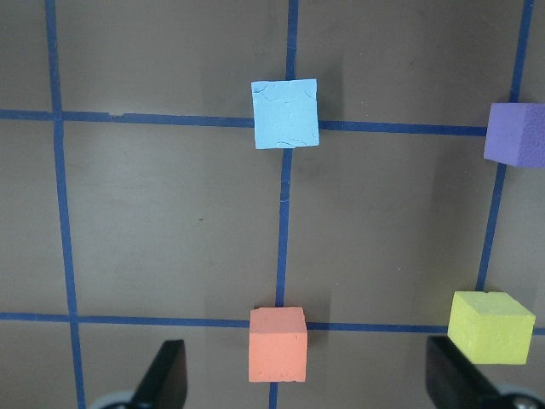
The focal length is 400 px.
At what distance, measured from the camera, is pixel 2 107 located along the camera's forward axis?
1.355ft

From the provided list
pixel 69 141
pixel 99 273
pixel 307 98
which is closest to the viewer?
pixel 307 98

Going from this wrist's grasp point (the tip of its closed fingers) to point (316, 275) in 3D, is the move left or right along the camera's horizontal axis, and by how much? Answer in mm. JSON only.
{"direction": "right", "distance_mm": 37}

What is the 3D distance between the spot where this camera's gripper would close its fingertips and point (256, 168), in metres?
0.29

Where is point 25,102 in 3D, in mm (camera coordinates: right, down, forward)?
(-259, -106, 412)

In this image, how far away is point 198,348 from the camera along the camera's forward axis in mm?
483

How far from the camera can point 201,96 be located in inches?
16.26

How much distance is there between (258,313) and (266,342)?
44mm

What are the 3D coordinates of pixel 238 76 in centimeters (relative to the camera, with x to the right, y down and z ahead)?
(-3.7, -13.2, 40.9)

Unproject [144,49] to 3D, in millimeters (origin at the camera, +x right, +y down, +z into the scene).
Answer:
(-132, -157, 401)

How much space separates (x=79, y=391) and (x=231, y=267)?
25.6 centimetres

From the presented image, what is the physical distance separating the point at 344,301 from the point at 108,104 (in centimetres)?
34.2

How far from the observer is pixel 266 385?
19.54 inches

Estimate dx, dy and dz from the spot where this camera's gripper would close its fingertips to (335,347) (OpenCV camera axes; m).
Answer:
(0.063, 0.117, 0.325)

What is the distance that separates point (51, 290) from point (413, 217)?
427mm

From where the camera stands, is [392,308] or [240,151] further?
[392,308]

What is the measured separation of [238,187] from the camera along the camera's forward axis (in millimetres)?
436

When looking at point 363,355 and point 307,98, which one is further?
point 363,355

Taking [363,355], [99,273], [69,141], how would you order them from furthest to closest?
[363,355] → [99,273] → [69,141]

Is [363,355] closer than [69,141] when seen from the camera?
No

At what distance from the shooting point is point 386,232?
17.74 inches

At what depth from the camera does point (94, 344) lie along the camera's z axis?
48.0 centimetres

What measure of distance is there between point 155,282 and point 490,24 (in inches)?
17.90

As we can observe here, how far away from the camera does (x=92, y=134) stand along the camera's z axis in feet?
1.38

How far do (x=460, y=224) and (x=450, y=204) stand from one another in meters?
0.03

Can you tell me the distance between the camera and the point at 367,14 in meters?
0.40

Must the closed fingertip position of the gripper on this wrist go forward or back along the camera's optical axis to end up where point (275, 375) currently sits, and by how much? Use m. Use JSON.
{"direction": "forward", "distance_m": 0.262}
